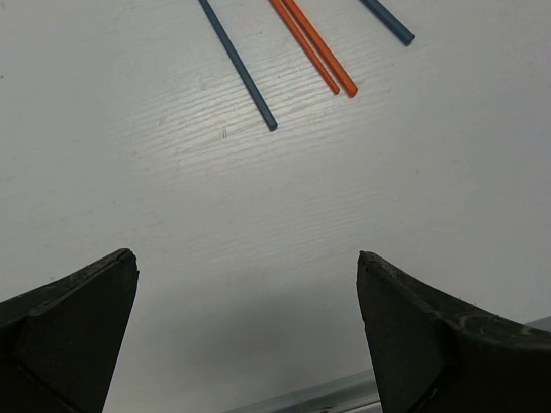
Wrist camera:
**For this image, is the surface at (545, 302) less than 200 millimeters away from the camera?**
Nope

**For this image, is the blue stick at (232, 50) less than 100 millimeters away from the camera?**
Nope

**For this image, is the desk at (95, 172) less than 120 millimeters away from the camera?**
Nope

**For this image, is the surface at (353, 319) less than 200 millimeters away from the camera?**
Nope

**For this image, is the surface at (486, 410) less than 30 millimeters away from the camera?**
Nope

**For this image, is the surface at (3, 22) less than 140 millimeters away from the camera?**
Nope

